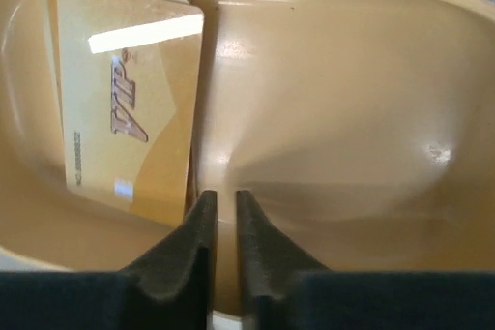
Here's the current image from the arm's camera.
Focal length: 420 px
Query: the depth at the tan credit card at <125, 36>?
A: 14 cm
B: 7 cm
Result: A
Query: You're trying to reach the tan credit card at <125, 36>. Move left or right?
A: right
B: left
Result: B
